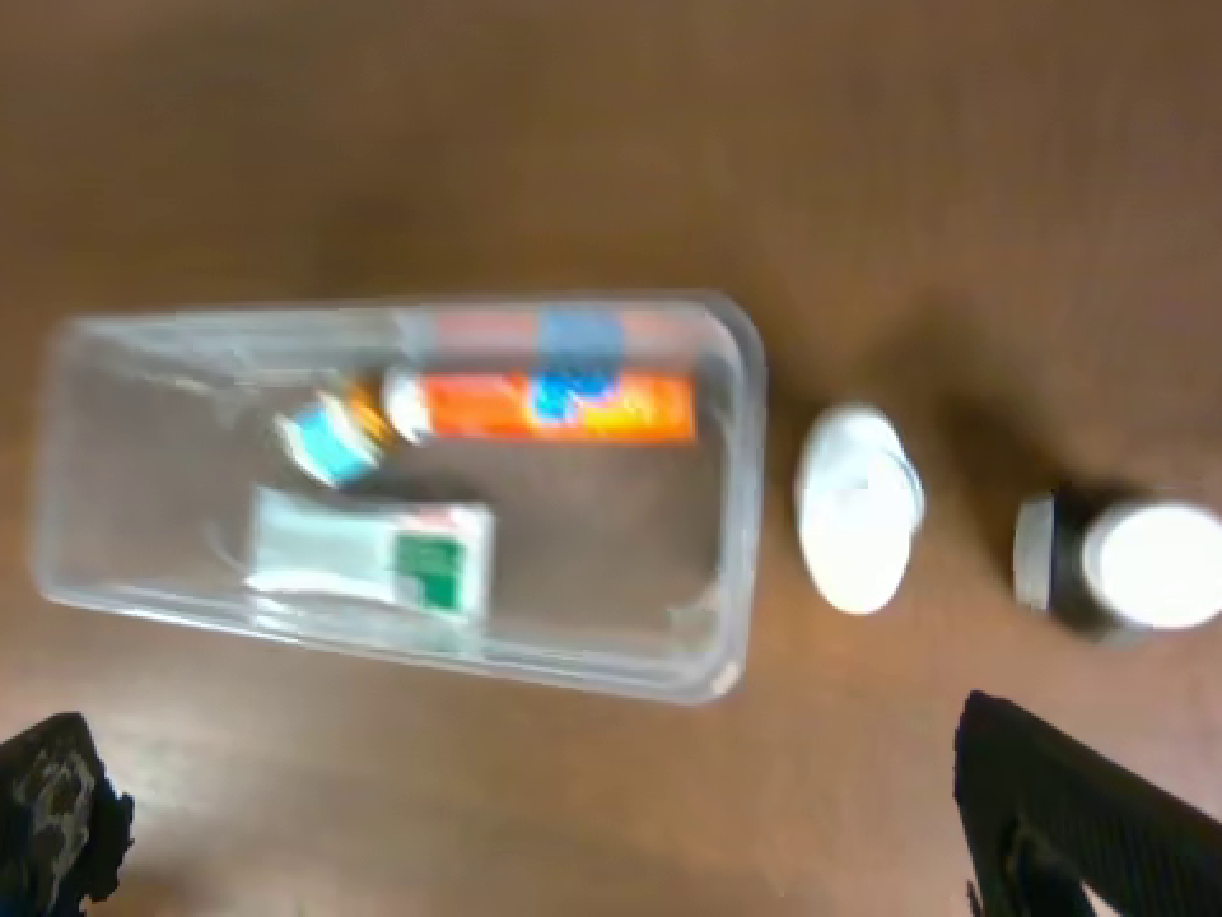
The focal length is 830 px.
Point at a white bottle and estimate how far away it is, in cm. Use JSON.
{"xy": [859, 505], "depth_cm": 23.2}
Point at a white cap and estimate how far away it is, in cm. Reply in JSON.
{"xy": [1129, 566], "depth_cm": 21.2}
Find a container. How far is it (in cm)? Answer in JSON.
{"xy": [146, 497], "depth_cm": 48.7}
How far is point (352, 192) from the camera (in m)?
0.450
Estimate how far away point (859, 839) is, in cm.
32.9
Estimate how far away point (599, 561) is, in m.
0.379
